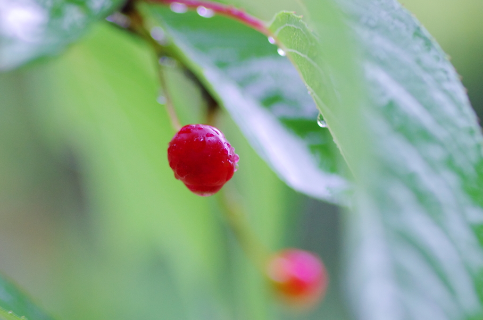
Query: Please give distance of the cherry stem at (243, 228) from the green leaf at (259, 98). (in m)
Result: 0.034 m
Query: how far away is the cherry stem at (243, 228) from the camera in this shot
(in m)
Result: It's roughly 0.125 m from the lens.
